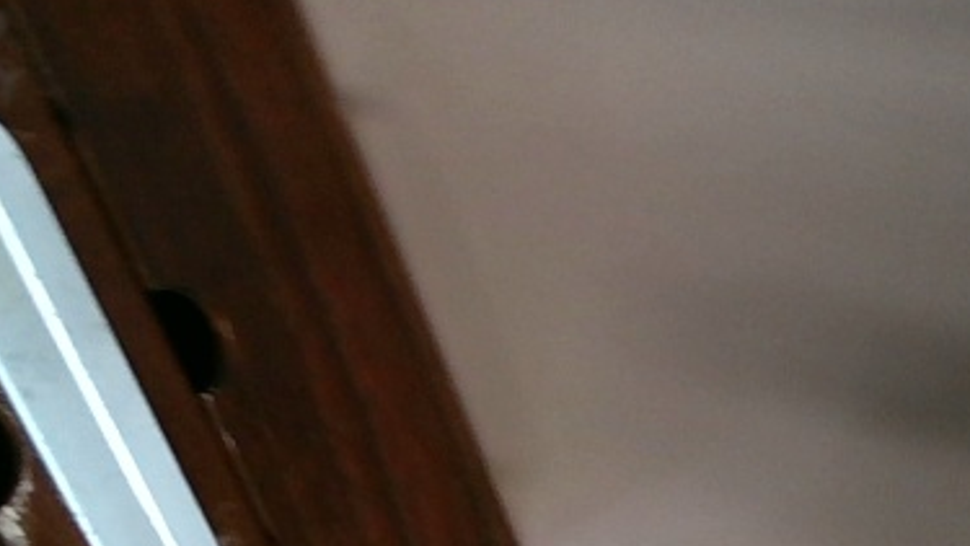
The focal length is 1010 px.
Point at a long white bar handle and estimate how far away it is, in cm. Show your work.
Pixel: (32, 355)
Opposite edges: (0, 383), (106, 324)
Size in the image = sqrt((106 - 0)^2 + (383 - 324)^2) = 121 px
True size ≈ 3.7 cm
Distance from the camera = focal length * true size / size in the image = 1010 * 3.7 / 121 = 30.9 cm
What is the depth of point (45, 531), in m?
0.313
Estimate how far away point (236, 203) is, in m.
0.373
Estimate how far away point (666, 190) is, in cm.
34.8
